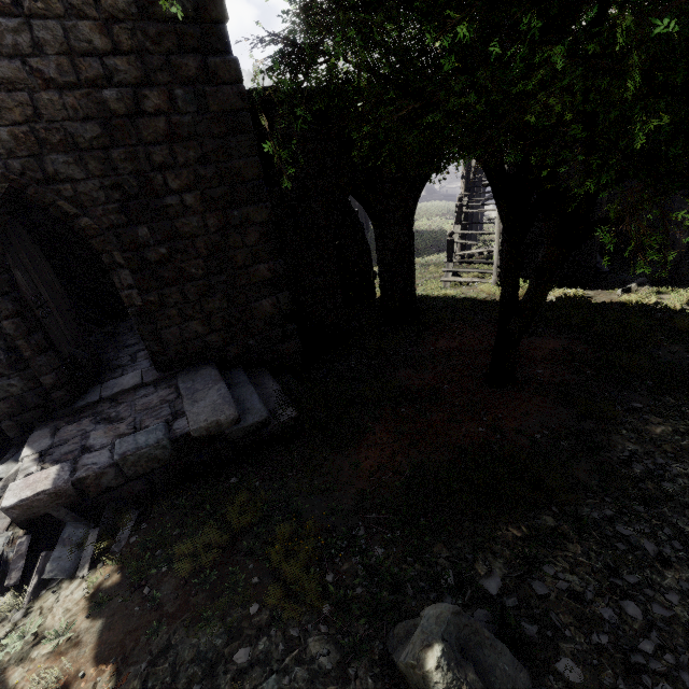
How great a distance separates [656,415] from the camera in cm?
604

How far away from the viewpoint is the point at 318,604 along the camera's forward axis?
385cm

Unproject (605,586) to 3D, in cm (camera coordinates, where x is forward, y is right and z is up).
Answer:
(374, 283, -262)

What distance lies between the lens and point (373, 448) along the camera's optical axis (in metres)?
6.25

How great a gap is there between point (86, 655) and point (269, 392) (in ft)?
15.3

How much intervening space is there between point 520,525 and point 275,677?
3.31 meters

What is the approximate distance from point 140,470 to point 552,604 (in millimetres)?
5986

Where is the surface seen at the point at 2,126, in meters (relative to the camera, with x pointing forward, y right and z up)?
(5.17, -5.13, 3.27)

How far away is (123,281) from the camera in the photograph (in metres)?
6.61

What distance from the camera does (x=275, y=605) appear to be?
154 inches

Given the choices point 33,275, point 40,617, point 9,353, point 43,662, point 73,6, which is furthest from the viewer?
point 33,275

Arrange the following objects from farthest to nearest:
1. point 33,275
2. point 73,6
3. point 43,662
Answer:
point 33,275 → point 73,6 → point 43,662

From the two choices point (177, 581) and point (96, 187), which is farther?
point (96, 187)

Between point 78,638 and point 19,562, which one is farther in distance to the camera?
point 19,562

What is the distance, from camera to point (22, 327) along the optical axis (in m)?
6.12

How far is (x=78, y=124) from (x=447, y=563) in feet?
27.7

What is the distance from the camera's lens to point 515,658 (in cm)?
304

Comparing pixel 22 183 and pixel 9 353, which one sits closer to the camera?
pixel 22 183

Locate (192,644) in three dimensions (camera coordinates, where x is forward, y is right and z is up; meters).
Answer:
(3.79, -1.68, -3.30)

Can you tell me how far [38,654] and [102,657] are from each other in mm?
853

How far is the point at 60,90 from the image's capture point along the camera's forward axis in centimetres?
533

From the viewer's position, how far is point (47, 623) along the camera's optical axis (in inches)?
167

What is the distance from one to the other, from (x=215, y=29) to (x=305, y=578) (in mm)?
8662
